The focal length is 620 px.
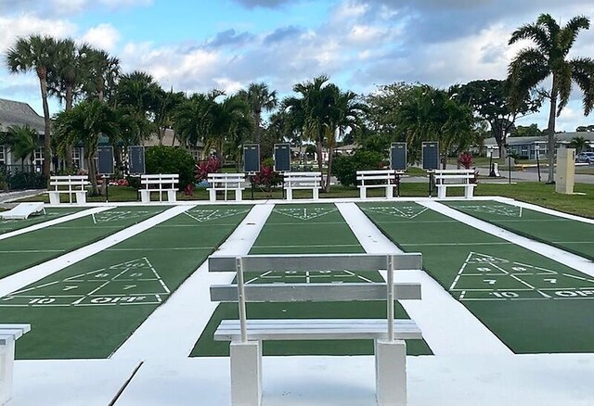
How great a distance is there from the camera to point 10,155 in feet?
122

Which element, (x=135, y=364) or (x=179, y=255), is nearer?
(x=135, y=364)

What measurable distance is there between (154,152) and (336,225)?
1694 cm

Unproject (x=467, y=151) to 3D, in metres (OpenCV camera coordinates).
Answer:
(8.25, -2.49, 30.17)

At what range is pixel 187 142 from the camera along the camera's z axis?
112 feet

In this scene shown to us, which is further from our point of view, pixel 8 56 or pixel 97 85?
pixel 97 85

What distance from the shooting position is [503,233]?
1161 centimetres

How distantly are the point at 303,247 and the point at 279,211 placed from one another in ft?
21.7

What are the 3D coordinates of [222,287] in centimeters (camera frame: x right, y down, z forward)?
(-45, 51, 372)

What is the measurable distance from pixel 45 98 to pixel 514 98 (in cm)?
2612

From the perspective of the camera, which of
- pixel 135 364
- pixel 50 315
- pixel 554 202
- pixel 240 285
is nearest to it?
pixel 240 285

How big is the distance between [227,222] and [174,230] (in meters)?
1.86

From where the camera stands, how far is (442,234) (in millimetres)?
11375

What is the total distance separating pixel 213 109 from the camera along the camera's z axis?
104ft

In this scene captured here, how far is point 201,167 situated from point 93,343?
21258 millimetres

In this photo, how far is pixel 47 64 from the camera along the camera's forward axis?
35.4 m

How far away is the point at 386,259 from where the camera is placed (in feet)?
11.8

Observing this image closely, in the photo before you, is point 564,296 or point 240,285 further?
point 564,296

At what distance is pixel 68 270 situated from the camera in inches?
336

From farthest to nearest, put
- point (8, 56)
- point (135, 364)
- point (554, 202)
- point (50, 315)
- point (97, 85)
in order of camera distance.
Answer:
point (97, 85) → point (8, 56) → point (554, 202) → point (50, 315) → point (135, 364)

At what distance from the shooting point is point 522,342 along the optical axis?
16.3ft

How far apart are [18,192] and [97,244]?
2285 cm

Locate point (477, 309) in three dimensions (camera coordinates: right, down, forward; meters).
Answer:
(1.75, 1.03, 6.03)
